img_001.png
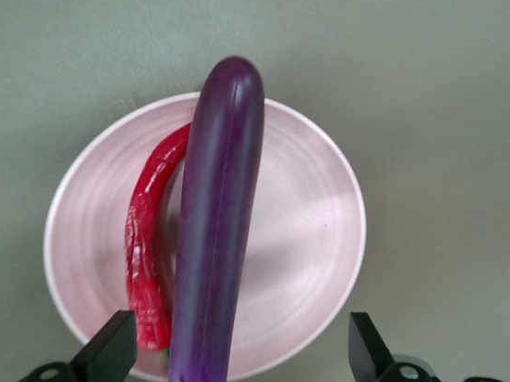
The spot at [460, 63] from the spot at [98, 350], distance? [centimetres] 28.7 cm.
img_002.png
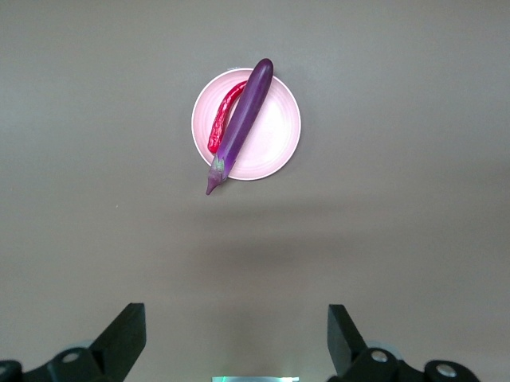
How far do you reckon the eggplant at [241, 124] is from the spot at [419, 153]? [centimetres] 33.3 cm.
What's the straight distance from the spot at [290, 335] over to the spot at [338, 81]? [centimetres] 52.1 cm.
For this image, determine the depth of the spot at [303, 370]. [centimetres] 67.0 cm.
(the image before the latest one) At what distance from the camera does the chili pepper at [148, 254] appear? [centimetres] 22.0 cm.
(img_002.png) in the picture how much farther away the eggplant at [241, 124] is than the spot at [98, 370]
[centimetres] 43.2 cm.
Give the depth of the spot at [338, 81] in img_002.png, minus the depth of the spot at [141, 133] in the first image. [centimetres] 34.4 cm.
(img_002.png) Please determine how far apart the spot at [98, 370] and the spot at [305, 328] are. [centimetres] 62.0 cm.
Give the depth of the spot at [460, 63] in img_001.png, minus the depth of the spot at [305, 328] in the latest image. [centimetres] -39.3 cm.
